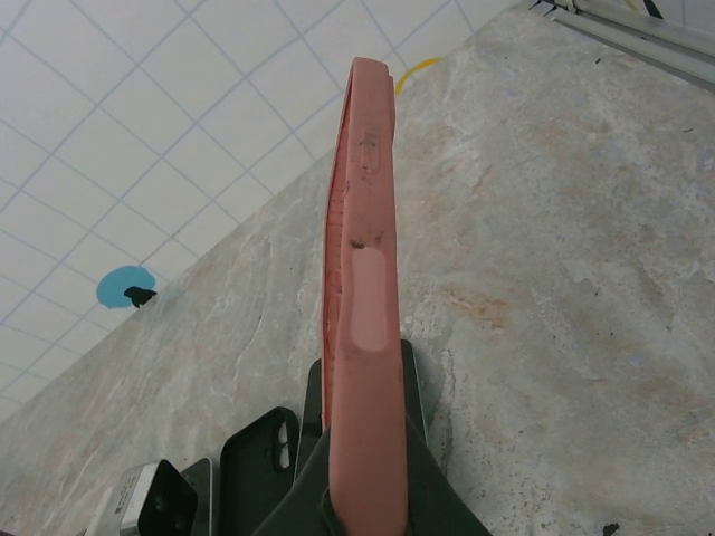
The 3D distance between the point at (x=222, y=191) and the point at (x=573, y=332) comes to 43.6 cm.
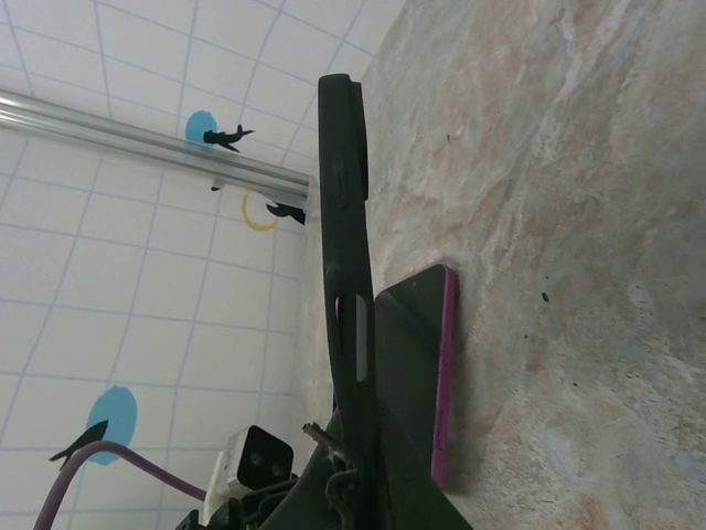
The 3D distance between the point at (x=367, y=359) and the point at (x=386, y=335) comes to 21.2 cm.
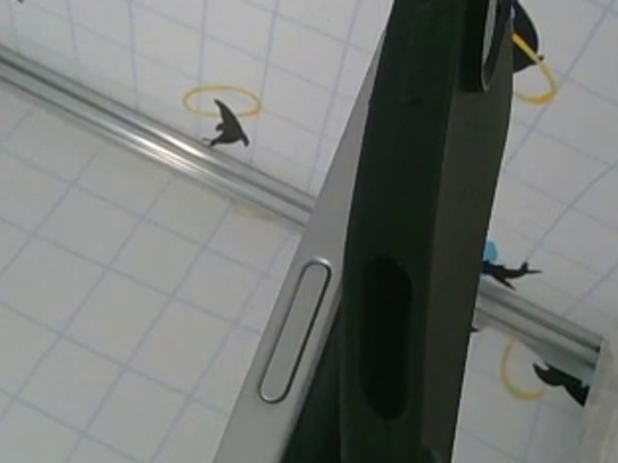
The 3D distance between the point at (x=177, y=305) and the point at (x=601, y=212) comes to 44.9 cm.
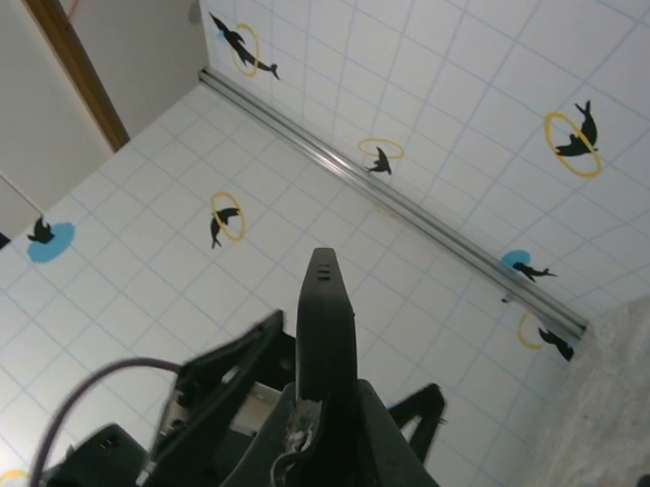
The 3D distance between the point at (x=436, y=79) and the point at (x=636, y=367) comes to 47.4 cm.
